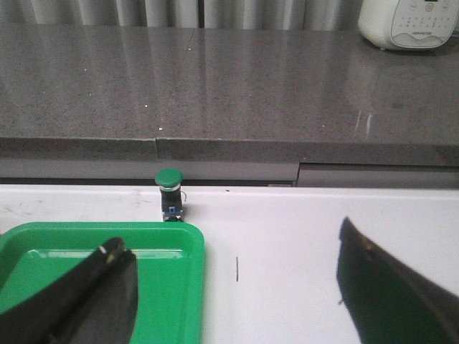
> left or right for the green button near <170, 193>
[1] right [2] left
[2] left
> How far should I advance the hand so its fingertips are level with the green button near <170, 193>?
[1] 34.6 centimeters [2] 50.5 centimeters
[1] 34.6 centimeters
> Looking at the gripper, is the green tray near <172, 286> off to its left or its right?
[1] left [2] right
[1] left
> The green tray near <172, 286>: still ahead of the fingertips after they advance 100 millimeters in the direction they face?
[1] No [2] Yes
[2] Yes
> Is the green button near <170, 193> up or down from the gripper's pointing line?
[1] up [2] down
[2] down
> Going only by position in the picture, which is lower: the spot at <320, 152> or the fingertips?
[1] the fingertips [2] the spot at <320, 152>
[1] the fingertips
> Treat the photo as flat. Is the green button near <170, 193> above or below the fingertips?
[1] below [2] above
[2] above
